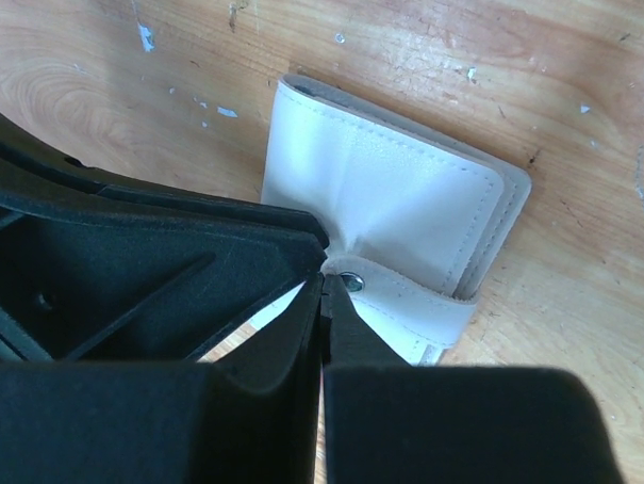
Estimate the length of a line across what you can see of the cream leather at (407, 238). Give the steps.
Actual size ≈ 8.0 cm
Edges: (265, 174), (485, 274)
Size in the image = √((485 − 265)² + (274 − 174)²) = 242 px
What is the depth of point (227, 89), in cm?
16.1
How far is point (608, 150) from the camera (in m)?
0.114
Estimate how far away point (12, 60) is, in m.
0.213
